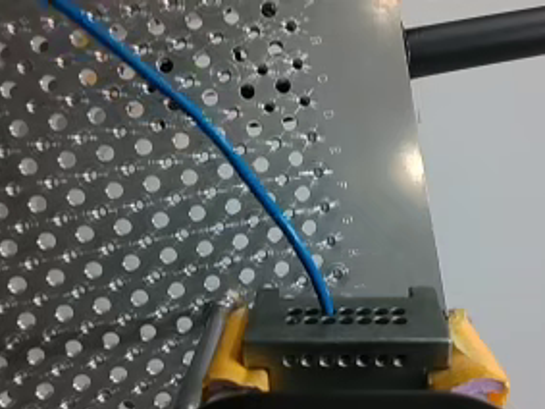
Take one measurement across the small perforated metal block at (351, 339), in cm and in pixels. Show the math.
Physical size: about 4.0 cm
Endpoints: (245, 341), (447, 338)
Apparent size = sqrt((447 - 245)^2 + (341 - 338)^2) = 202 px
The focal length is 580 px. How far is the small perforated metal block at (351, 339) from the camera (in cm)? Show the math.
Distance from the camera = focal length * physical size / apparent size = 580 * 4.0 / 202 = 11.5 cm
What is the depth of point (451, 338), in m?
0.123
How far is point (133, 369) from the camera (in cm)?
32.7
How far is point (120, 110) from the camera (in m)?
0.312
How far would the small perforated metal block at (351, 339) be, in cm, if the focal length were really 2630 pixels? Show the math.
Distance from the camera = focal length * physical size / apparent size = 2630 * 4.0 / 202 = 52.1 cm
